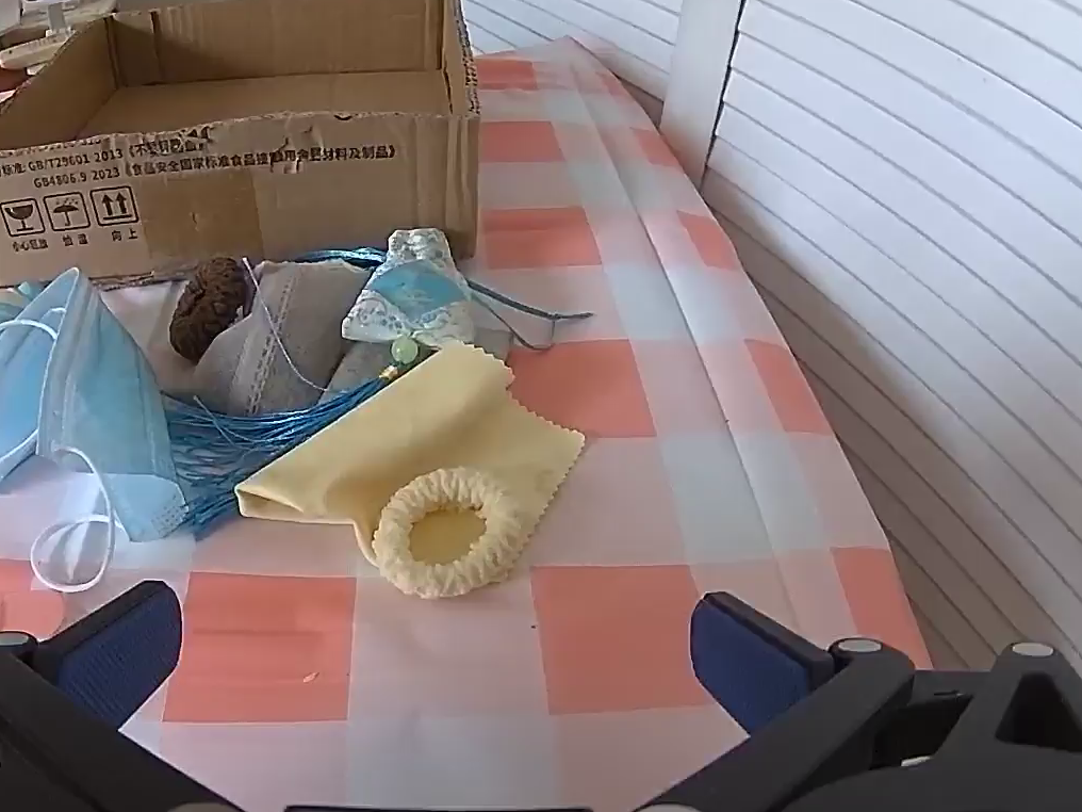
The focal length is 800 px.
Query: Listing the cream scrunchie at (492,556) and the brown scrunchie at (213,297) by position from left to right, someone accidentally reversed the order. Which ended up last, the brown scrunchie at (213,297) or the cream scrunchie at (492,556)?
Result: the brown scrunchie
Query: Is the cream scrunchie at (492,556)'s center x pixel coordinate less than the brown scrunchie at (213,297)'s?
Result: no
Query: If the photo were rotated 90 degrees clockwise, which would be further left: the brown scrunchie at (213,297) or the cream scrunchie at (492,556)?
Result: the cream scrunchie
